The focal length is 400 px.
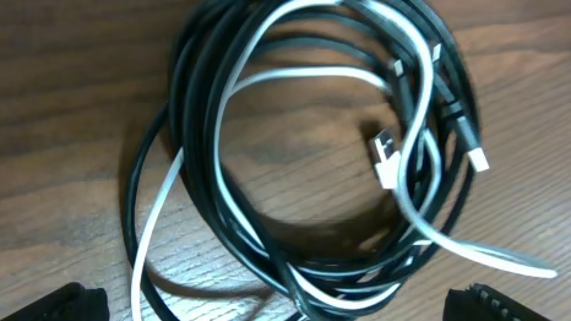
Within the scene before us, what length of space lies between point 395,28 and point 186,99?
86mm

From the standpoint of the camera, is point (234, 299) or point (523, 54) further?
point (523, 54)

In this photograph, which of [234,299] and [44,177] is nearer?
[44,177]

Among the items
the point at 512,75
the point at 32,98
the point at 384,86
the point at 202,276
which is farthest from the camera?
the point at 512,75

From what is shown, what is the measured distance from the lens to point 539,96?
0.233 metres

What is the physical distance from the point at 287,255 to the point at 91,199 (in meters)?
0.078

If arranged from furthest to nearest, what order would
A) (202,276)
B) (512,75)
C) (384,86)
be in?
(512,75) → (384,86) → (202,276)

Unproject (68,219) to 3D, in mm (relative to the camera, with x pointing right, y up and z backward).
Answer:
(-81, -22, -146)

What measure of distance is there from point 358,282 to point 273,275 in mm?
39

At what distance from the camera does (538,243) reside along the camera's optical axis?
0.774ft

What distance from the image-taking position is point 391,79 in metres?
0.187

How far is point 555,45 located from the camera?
0.236 meters

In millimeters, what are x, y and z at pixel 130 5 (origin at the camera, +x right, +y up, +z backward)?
(-59, 59, -152)

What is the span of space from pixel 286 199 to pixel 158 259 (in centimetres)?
5.9

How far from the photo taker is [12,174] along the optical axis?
13.9cm

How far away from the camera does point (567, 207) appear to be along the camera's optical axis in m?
0.244

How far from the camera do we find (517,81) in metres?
0.226

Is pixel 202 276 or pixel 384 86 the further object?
pixel 384 86

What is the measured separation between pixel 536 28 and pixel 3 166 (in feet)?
0.891

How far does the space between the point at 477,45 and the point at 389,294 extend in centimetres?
13.9

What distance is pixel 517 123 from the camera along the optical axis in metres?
0.227

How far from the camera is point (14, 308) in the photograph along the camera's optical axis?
0.140m

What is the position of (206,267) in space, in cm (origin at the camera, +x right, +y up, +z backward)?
(-3.3, -4.5, -16.5)
